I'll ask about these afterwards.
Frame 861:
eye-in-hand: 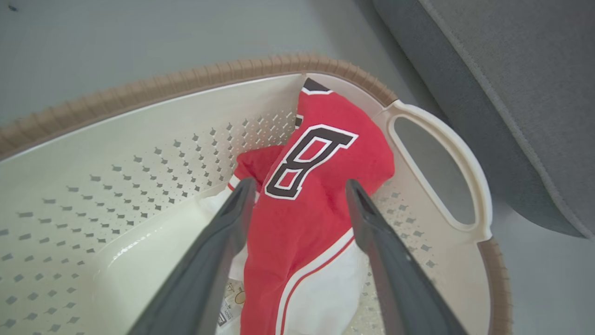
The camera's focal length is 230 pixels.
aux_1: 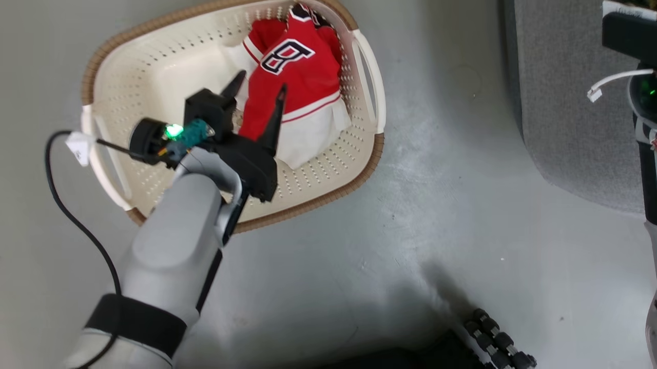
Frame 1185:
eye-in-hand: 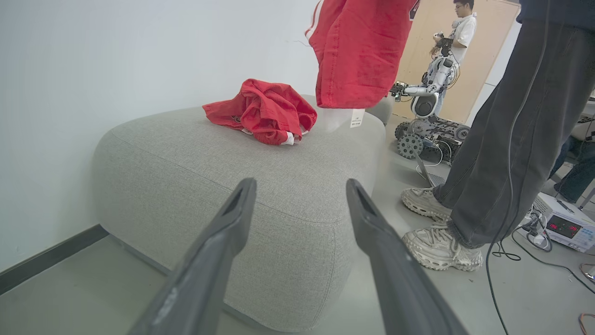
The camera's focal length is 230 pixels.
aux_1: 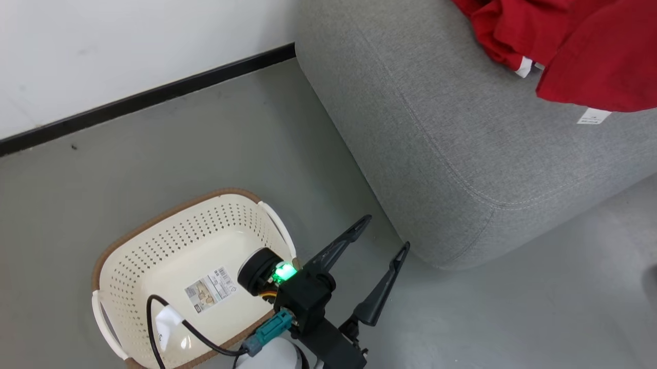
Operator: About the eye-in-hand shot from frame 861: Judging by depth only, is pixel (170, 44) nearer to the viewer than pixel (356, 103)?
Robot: No.
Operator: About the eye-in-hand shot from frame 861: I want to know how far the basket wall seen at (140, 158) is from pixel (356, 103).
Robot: It's about 16.7 cm.
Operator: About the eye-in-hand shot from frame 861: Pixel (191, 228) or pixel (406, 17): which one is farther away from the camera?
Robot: I think pixel (406, 17).
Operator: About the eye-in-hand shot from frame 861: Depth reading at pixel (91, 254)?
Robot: The depth is 18.1 cm.
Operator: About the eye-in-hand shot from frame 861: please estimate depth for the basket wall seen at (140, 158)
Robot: Depth: 14.7 cm.
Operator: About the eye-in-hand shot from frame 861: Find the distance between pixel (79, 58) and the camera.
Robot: 24.3 cm from the camera.
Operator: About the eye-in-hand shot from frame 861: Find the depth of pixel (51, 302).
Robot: I'd estimate 13.6 cm.
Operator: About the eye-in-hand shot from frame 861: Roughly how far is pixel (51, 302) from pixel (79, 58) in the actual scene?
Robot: About 25.8 cm.
